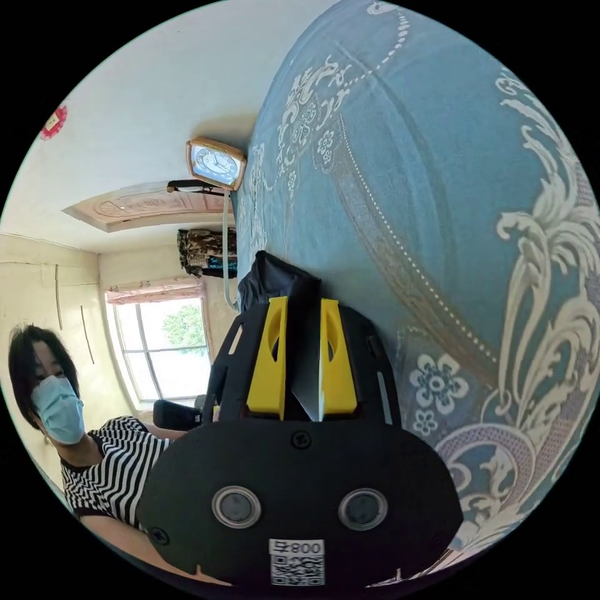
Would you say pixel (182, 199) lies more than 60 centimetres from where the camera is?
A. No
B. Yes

B. Yes

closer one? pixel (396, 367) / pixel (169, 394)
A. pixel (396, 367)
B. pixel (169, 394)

A. pixel (396, 367)

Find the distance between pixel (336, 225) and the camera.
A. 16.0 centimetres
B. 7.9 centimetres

A. 16.0 centimetres

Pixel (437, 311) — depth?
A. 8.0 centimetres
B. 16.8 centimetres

A. 8.0 centimetres

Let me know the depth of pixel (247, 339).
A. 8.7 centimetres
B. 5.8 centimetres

A. 8.7 centimetres

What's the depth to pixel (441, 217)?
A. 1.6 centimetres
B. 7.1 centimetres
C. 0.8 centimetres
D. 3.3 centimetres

B. 7.1 centimetres

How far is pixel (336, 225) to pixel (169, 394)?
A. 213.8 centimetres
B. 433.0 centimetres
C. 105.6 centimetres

B. 433.0 centimetres

